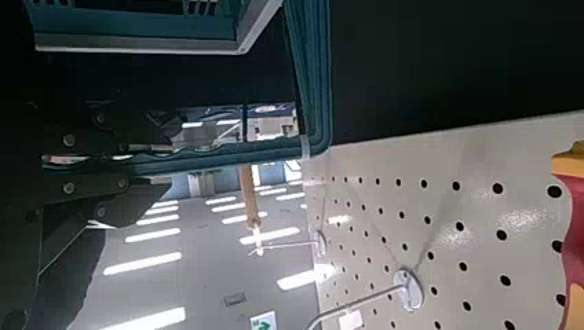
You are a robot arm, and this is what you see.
camera-to-handle at (316, 83) distance:
178 mm
viewer distance to the surface at (541, 68):
168 mm
the surface at (161, 169) camera depth:
127 mm
camera-nearest of the surface at (238, 246) and the surface at (397, 113):
the surface at (397, 113)
